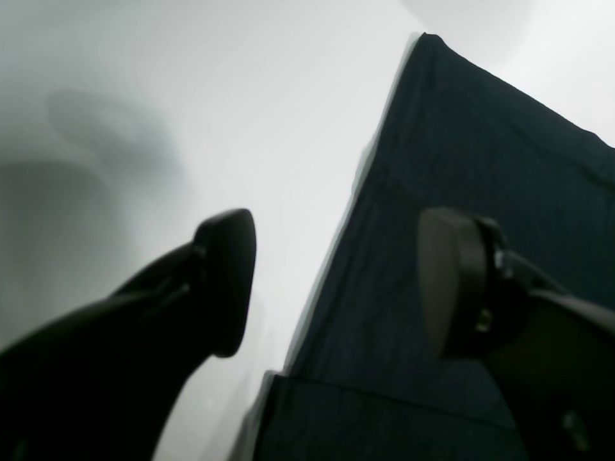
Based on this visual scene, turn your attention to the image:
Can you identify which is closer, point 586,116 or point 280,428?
point 280,428

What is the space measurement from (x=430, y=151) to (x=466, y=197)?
4.6 cm

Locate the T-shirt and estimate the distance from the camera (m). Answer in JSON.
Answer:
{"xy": [503, 180], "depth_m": 0.266}

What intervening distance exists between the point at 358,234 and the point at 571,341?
18.9 cm

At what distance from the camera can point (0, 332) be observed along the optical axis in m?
0.215

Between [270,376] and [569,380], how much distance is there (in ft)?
0.611

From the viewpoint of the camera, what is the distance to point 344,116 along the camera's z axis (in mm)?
270

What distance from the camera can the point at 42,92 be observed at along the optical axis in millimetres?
255

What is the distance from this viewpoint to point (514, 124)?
0.281 meters

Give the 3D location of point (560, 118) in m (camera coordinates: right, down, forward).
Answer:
(0.224, -0.099, 0.287)

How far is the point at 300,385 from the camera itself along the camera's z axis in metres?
0.216

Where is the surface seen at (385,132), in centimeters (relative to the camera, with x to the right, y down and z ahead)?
(6.2, -7.7, 26.9)

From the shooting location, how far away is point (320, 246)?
0.795ft

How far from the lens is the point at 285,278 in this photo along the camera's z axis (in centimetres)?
23.5

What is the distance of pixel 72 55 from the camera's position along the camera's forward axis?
264mm

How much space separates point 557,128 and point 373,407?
0.908 feet
